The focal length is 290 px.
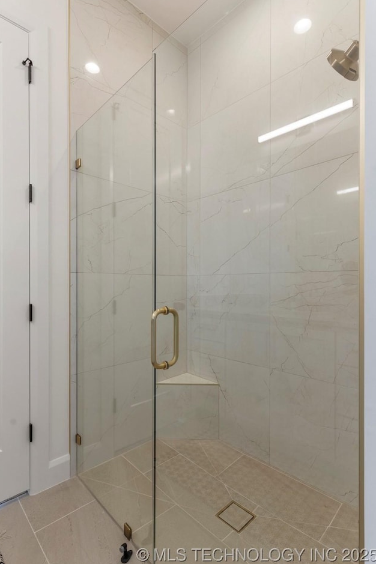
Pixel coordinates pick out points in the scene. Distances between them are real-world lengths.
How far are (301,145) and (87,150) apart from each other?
3.81 feet

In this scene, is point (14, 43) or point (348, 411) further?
point (14, 43)

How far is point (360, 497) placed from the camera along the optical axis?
0.49 metres

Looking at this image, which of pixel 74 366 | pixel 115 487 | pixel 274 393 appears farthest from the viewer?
pixel 74 366

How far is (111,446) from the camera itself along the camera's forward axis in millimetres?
1315

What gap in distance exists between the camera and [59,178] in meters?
1.58

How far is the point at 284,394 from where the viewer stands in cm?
90

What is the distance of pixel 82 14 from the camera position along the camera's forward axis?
1.68 meters

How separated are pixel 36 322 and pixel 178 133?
1153 millimetres

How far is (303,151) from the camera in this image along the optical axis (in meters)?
0.85

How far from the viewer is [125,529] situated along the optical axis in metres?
1.18

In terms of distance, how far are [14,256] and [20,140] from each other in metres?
0.58

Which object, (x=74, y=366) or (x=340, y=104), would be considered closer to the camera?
(x=340, y=104)

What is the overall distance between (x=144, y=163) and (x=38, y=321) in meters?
0.99

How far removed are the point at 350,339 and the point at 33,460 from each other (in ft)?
5.29

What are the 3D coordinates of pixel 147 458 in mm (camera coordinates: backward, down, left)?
(-1034, 639, 147)

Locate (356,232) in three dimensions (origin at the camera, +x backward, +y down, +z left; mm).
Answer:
(-716, -125, -421)

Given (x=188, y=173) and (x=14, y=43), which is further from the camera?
(x=14, y=43)

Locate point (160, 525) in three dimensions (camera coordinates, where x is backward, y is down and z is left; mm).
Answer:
(-984, 838, 94)

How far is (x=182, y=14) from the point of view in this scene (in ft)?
6.49

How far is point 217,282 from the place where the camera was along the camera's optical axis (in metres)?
1.02

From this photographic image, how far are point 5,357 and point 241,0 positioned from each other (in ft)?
5.76

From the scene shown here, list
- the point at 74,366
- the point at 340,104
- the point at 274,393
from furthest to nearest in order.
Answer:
1. the point at 74,366
2. the point at 274,393
3. the point at 340,104
